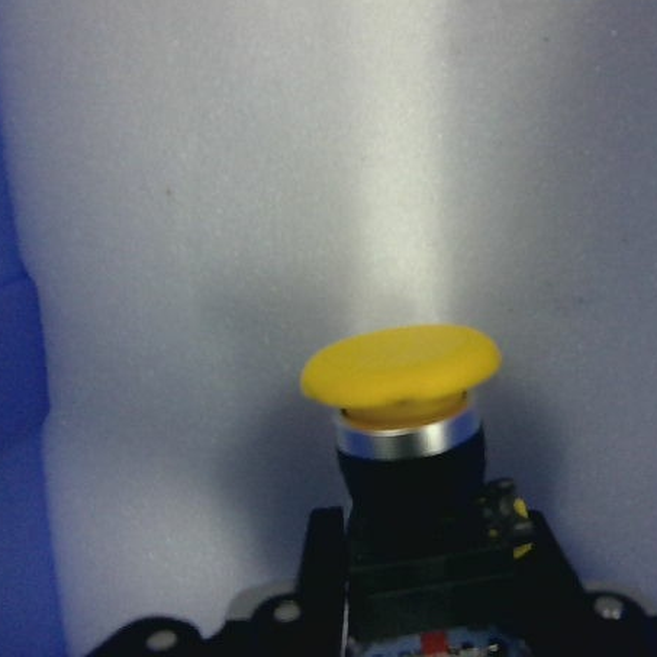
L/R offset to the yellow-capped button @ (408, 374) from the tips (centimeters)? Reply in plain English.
0.6 cm to the left to line up with the yellow-capped button @ (408, 374).
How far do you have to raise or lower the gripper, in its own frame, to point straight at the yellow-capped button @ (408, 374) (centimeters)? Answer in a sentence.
Move 4.8 cm up.
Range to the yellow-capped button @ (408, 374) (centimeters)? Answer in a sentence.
The camera is 13.1 cm from the yellow-capped button @ (408, 374).
